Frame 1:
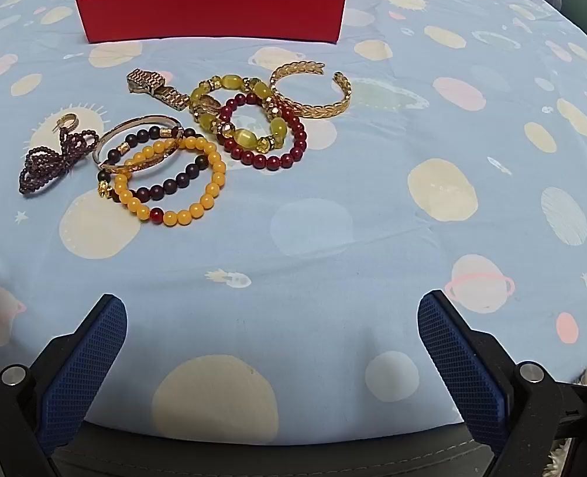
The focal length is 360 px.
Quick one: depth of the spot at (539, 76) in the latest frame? 30.2 cm
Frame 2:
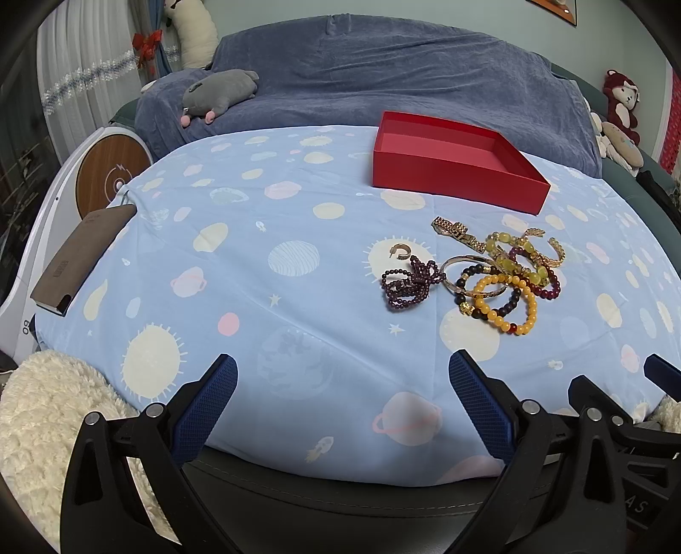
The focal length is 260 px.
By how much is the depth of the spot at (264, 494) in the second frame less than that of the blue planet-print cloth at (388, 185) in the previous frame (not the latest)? 9.8 cm
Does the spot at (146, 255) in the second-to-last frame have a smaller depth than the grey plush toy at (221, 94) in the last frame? Yes
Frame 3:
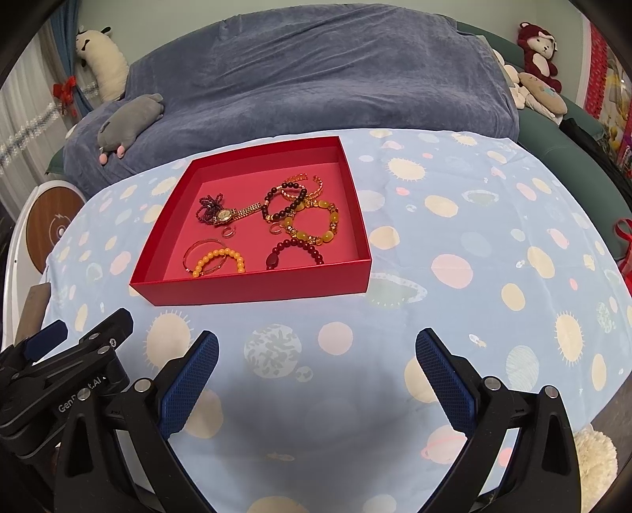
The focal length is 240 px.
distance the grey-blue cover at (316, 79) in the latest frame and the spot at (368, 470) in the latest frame 127.0 cm
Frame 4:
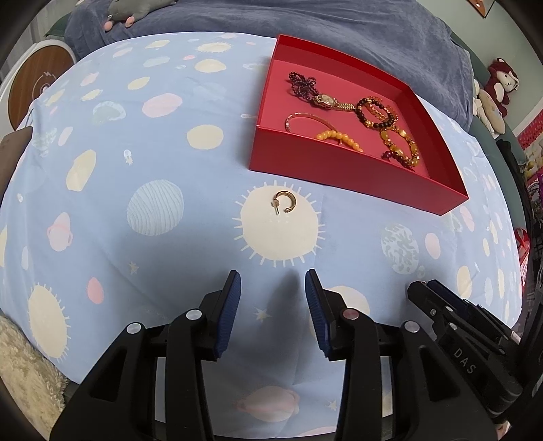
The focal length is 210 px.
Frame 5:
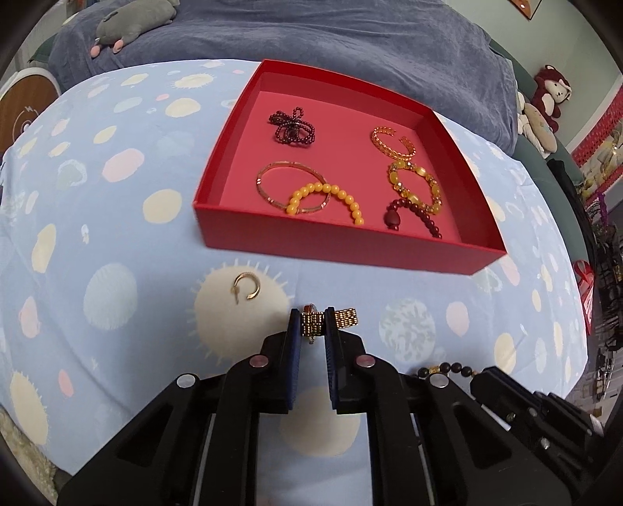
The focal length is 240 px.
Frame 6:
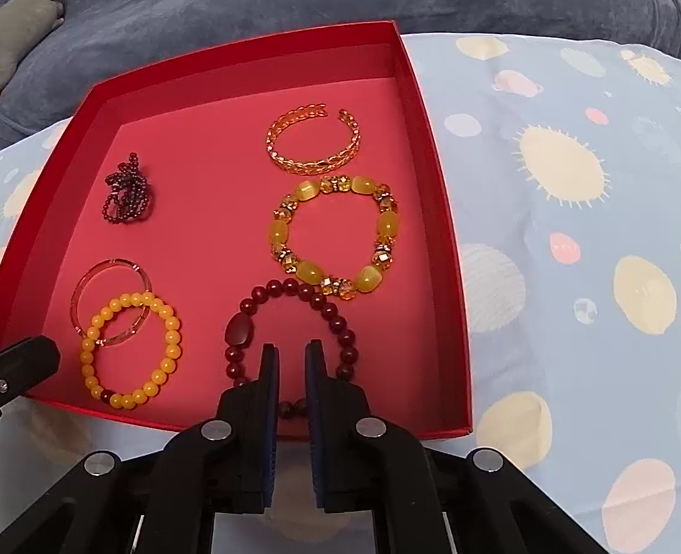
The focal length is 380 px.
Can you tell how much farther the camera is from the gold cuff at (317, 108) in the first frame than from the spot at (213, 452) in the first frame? 10.2 cm
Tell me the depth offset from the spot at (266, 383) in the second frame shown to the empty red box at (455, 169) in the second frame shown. 11.7 cm
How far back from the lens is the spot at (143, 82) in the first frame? 23.5 cm
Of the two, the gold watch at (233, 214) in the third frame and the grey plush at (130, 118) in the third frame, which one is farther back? The grey plush
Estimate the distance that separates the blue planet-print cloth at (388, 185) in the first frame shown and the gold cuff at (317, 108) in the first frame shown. 7.4 cm
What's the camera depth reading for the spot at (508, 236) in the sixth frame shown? 18.1 cm
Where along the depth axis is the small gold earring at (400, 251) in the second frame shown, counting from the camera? 23.6 cm
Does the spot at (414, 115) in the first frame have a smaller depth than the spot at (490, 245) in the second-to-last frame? No
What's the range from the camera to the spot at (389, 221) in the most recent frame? 19.0 cm
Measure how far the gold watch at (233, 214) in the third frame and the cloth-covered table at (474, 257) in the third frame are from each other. 30.1 cm
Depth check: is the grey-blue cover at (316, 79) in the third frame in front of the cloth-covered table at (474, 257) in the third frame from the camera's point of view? No
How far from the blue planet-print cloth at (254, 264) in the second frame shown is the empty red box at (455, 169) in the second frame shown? 24.7 cm
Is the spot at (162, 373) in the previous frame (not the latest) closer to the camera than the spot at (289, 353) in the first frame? Yes
